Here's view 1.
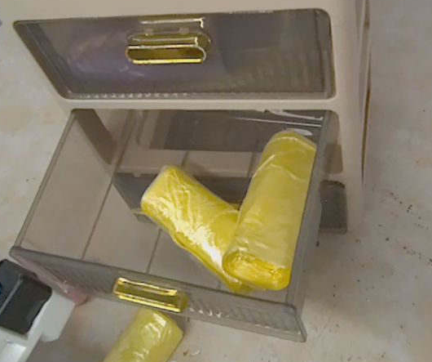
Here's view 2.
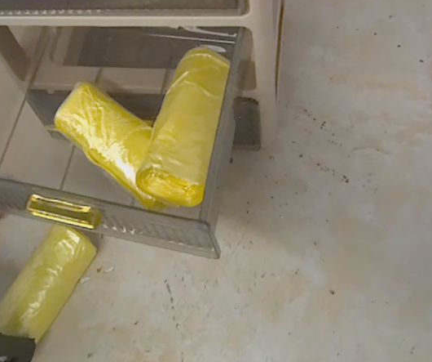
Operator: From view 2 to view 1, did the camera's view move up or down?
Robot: Up.
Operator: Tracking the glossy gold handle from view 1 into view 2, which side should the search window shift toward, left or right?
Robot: Left.
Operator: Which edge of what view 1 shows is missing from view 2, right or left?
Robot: Left.
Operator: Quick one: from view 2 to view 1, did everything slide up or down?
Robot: Down.
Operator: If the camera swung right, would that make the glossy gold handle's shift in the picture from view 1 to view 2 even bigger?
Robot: Yes.
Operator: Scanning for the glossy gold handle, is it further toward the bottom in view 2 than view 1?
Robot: No.
